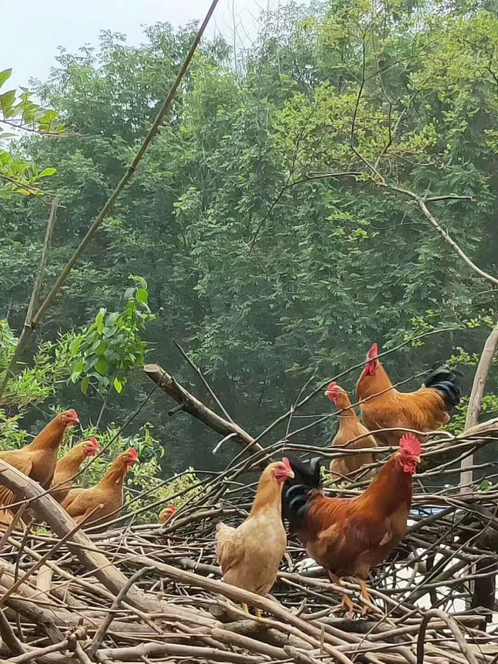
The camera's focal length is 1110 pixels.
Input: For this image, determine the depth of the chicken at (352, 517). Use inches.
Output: 119.9 inches
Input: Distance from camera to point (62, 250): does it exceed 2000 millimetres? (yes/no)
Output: yes
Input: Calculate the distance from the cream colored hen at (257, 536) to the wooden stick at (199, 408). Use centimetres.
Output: 89.2 centimetres
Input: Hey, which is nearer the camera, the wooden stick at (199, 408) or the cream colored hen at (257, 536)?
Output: the cream colored hen
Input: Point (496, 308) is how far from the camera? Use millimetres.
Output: 5789 millimetres
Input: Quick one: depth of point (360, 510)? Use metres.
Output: 3.047 metres
